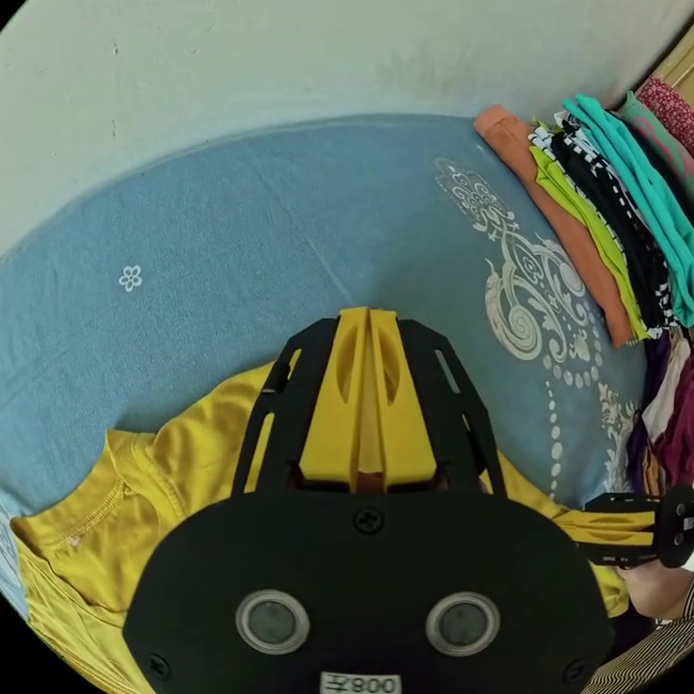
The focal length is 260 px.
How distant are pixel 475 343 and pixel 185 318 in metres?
0.320

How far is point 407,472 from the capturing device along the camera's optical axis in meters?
0.064

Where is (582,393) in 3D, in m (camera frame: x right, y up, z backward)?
(0.379, -0.087, -0.321)

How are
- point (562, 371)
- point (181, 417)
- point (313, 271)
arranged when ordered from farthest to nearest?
point (562, 371) > point (313, 271) > point (181, 417)

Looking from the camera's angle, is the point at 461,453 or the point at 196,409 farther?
the point at 196,409

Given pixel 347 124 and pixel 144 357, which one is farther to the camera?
pixel 347 124

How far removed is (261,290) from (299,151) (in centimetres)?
22.0

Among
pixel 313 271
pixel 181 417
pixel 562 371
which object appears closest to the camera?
pixel 181 417

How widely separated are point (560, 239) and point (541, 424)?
0.369 meters

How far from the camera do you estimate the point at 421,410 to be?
0.078 m

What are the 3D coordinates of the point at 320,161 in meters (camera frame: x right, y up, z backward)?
(-0.042, 0.253, -0.308)

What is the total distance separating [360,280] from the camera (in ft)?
0.918

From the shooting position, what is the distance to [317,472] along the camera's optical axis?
0.066 m

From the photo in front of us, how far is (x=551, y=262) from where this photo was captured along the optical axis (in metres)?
0.375

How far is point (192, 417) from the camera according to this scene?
0.203 metres

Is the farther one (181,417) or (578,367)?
(578,367)

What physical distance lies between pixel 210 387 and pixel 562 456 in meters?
0.456

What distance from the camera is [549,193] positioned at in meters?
0.339

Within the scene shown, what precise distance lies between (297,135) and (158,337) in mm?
333

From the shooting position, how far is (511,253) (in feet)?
1.153

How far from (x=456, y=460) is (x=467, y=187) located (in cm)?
46.0

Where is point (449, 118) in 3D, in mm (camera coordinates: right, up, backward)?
(227, 515, -428)

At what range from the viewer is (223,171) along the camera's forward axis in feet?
0.893
